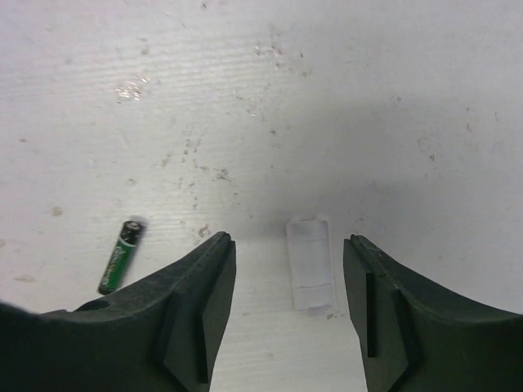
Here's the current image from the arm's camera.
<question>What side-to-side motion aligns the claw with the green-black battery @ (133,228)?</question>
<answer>left by 81 millimeters</answer>
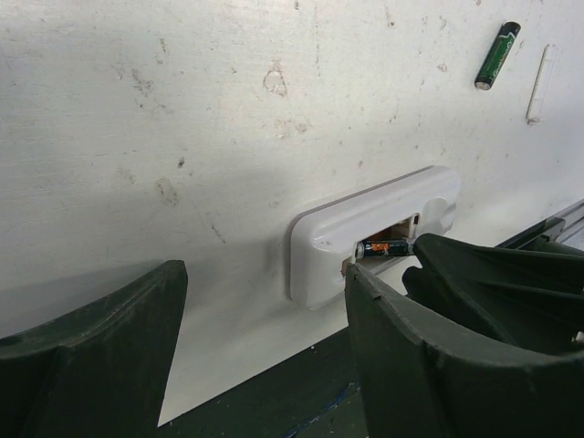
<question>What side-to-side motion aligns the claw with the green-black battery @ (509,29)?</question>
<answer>right by 149 millimeters</answer>
